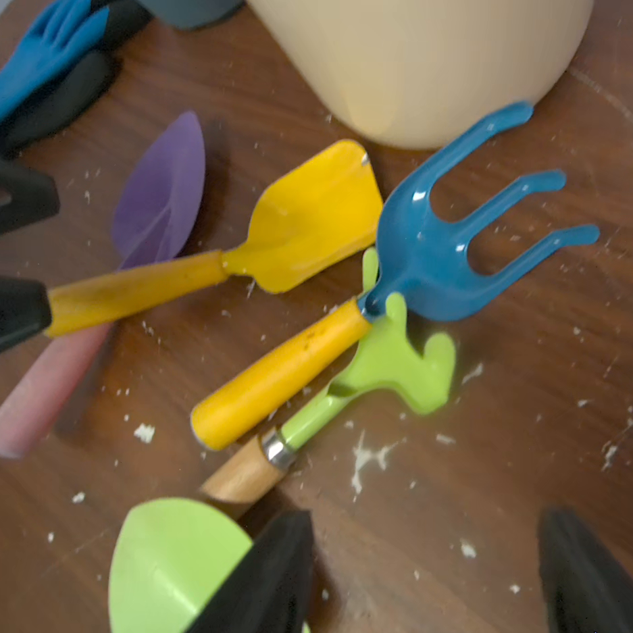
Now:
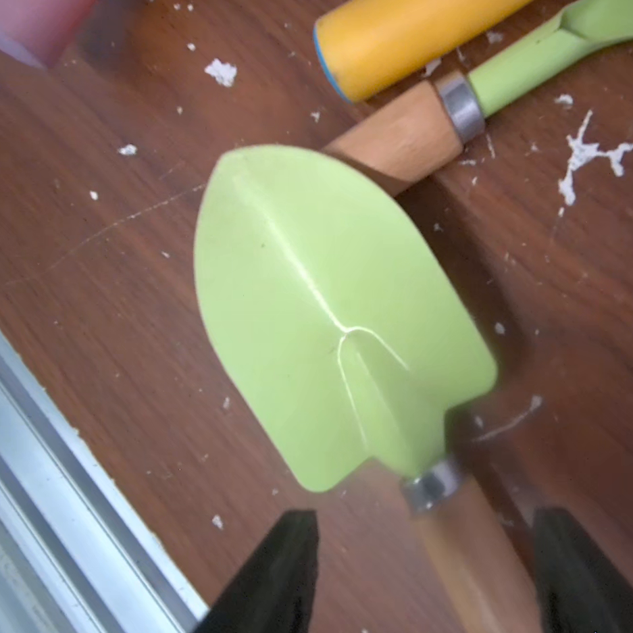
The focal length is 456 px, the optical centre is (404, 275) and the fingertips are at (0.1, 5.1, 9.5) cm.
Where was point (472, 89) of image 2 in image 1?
[281, 437]
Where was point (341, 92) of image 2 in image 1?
[208, 448]
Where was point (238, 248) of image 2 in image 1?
[138, 575]
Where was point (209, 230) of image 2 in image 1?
[119, 563]
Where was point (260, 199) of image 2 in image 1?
[151, 539]
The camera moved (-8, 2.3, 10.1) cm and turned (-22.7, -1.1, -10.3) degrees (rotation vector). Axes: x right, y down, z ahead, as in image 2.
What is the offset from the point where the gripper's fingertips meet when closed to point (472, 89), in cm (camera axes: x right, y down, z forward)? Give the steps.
Same point in image 1: (281, 437)
Lens distortion: small
Without the rotation = (281, 437) rotated by (22.7, 1.1, 10.3) degrees = (286, 228)
Parallax in x = 286 - 472 = -186 px
Pixels from centre = 286 - 404 = -118 px
Depth = (focal length × move right - pixels from centre × move ahead) / parallax = (456 × (-8) - (-118) × 10.1) / (-186) = (-3648 - (-1191.8)) / (-186) = -2456.2 / (-186) = 13.2 cm
Right of the camera ≈ 2.0 cm
Down from the camera ≈ -5.0 cm
From the fingertips = (right, down, depth) - fingertips = (2.0, -5.0, 13.2) - (0.1, 5.1, 9.5) = (1.9, -10.1, 3.7) cm
Would closing now pinch that exact spot? no
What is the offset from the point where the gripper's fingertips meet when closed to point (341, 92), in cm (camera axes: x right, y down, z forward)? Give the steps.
Same point in image 1: (208, 448)
Lens distortion: small, but non-square pixels can throw off triangulation
Depth ≈ 14.7 cm
Right of the camera ≈ -2.0 cm
Down from the camera ≈ -5.5 cm
From the fingertips = (right, down, depth) - fingertips = (-2.0, -5.5, 14.7) - (0.1, 5.1, 9.5) = (-2.1, -10.6, 5.2) cm
Would closing now pinch that exact spot? no
